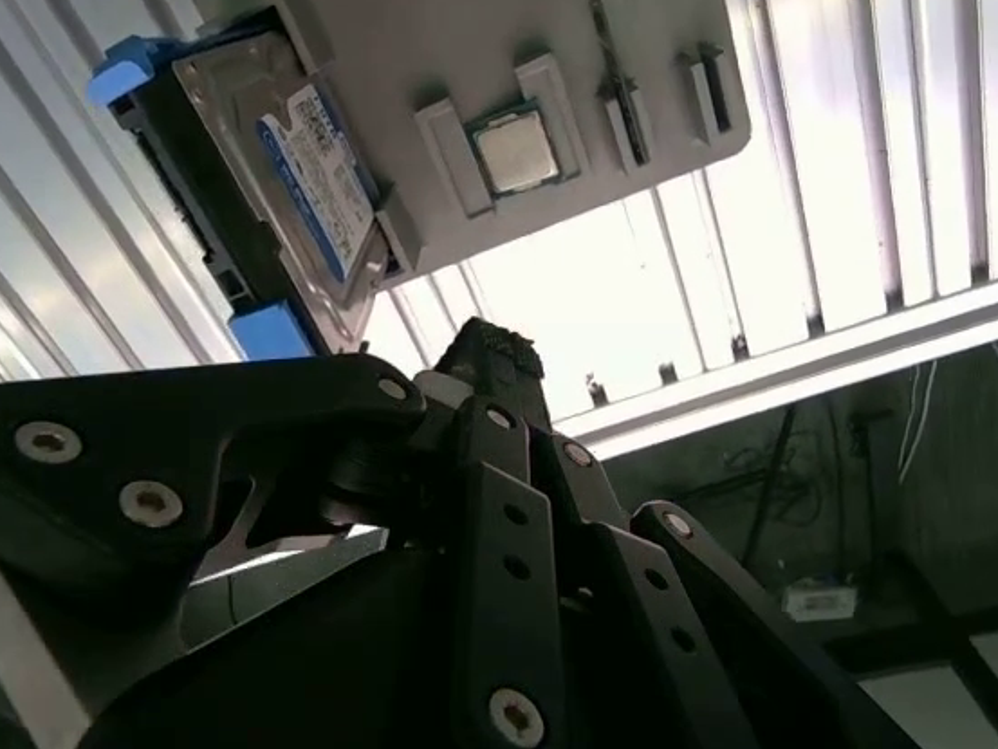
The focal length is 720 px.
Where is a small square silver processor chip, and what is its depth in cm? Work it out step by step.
Position in the image: (515, 148)
Edge pixels: (503, 116), (527, 187)
Apparent span = √((527 − 503)² + (187 − 116)²) = 75 px
True span ≈ 3.3 cm
Distance from the camera = focal length × true span ÷ apparent span = 720 × 3.3 ÷ 75 = 31.7 cm
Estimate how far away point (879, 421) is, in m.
1.363
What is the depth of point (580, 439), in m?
0.427
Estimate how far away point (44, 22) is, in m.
0.319
